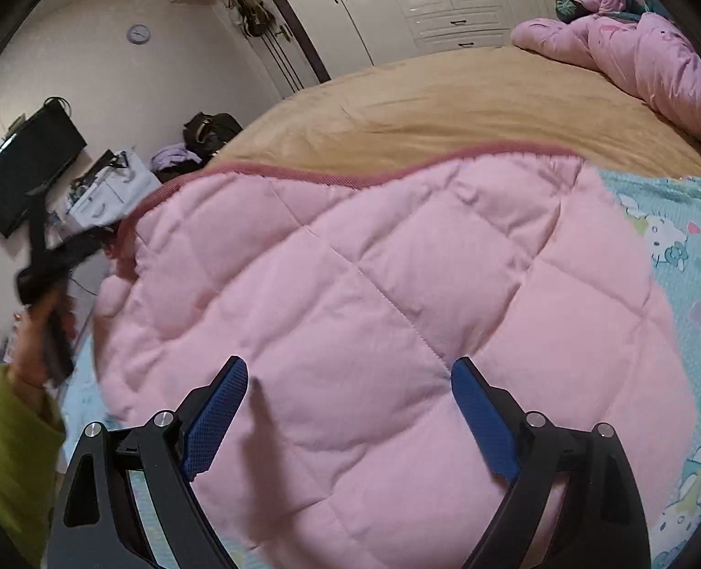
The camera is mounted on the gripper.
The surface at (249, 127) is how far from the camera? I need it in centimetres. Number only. 107.5
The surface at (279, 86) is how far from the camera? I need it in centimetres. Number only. 252.4
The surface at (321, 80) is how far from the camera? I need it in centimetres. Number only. 210.6
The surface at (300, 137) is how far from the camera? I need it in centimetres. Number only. 64.2
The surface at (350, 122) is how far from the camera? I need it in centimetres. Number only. 57.5
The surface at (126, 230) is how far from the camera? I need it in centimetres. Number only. 23.9
